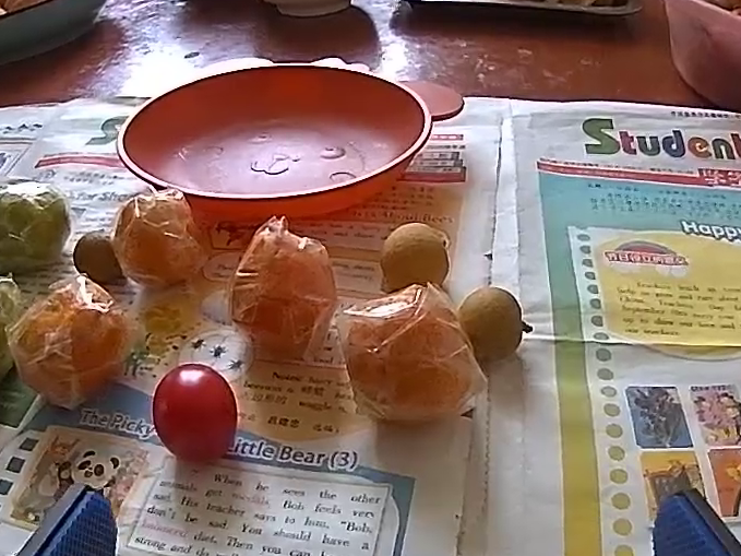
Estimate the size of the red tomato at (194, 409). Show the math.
Real size: about 2.9 cm
Opposite edges: (194, 364), (194, 461)
Apparent size = 461 - 364 = 97 px
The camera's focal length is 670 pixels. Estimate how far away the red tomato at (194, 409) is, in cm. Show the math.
Depth = focal length * real size / apparent size = 670 * 2.9 / 97 = 20.0 cm
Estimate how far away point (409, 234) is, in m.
0.244
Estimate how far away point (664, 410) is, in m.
0.209
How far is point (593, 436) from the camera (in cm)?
20.3
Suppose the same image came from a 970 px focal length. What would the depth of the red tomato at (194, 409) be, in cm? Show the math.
Depth = focal length * real size / apparent size = 970 * 2.9 / 97 = 29.0 cm
